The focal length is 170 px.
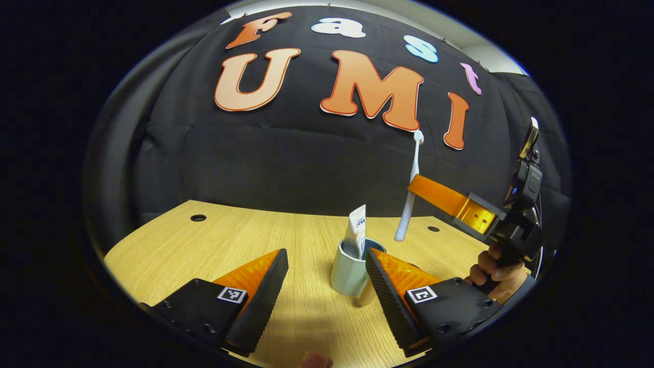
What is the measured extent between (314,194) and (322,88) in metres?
0.418

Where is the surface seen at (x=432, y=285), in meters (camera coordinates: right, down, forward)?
(0.062, 0.065, 0.064)

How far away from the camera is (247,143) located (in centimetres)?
48.7

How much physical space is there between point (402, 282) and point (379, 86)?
608 mm

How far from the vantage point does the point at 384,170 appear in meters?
0.567

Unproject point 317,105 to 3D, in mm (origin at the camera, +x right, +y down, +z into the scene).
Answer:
(-32, -298, 465)

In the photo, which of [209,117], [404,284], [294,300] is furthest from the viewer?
[209,117]

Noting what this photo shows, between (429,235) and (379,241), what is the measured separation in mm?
224

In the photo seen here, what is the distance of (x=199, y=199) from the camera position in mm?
516

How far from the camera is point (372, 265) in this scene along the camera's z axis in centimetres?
12.0

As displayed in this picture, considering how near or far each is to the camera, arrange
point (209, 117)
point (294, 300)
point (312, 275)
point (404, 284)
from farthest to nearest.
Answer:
point (209, 117) > point (312, 275) > point (294, 300) > point (404, 284)

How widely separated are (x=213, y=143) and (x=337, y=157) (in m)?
0.453

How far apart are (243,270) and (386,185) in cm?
57.6

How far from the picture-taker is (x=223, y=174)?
1.652 ft

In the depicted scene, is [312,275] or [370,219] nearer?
[312,275]

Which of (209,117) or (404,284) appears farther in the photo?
(209,117)

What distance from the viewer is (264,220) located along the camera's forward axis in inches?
19.69

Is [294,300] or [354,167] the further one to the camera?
[354,167]

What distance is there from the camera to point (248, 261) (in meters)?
0.284

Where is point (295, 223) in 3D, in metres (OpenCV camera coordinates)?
(-0.102, 0.135, 0.514)

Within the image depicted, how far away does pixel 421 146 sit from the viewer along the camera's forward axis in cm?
53.3

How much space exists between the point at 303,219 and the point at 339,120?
396 millimetres

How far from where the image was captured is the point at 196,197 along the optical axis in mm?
510
